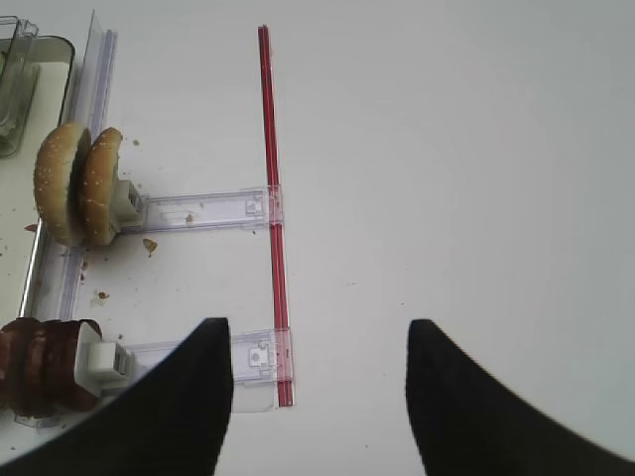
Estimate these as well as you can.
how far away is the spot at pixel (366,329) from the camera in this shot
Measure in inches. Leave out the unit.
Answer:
14.8
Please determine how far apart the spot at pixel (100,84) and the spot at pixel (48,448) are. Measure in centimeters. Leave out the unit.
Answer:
49.4
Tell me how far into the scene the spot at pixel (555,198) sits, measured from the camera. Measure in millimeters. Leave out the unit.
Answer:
441
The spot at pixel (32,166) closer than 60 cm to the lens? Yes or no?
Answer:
yes
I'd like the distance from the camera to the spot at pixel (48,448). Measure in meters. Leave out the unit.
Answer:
0.067
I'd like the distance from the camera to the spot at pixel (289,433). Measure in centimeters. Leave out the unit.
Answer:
33.8
